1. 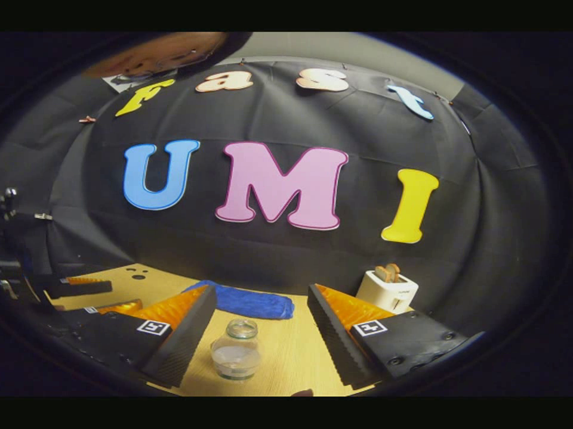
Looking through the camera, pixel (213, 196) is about 55.9 centimetres away.
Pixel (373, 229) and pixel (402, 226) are 13.4 centimetres apart.
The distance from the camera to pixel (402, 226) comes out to 55.5 centimetres.
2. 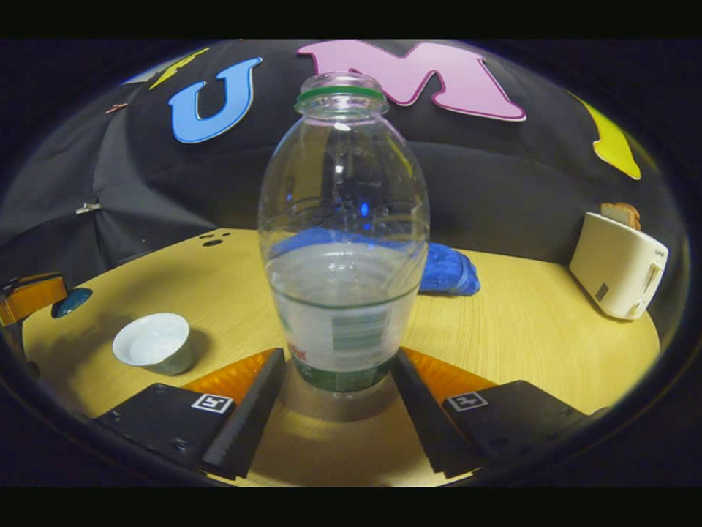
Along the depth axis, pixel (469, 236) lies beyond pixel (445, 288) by 16.9 centimetres.
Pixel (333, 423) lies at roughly 11.0 centimetres from the camera.
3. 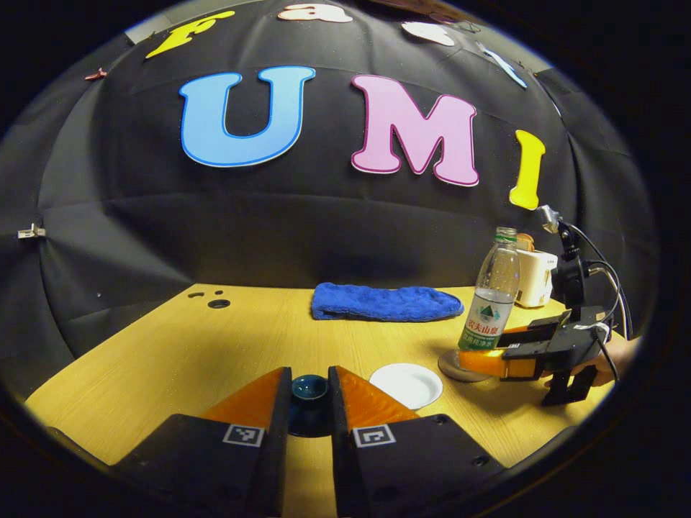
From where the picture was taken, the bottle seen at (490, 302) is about 24.5 centimetres away.
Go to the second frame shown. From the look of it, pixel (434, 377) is 9.7 centimetres from the camera.
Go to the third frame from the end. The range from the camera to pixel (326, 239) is 57.7 centimetres.
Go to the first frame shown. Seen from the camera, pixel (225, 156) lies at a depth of 53.4 centimetres.
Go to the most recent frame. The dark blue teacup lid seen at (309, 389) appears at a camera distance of 11.3 centimetres.
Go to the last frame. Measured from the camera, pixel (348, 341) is 39.2 centimetres away.
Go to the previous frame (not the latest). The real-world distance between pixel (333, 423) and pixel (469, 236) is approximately 46.2 centimetres.
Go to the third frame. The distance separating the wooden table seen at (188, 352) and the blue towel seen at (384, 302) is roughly 42.7 centimetres.
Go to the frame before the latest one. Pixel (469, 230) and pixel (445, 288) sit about 24.0 centimetres from each other.
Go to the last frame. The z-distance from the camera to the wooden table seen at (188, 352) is 27.8 centimetres.
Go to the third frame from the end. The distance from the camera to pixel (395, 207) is 54.8 centimetres.
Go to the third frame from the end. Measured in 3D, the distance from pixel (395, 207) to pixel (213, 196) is 62.8 centimetres.
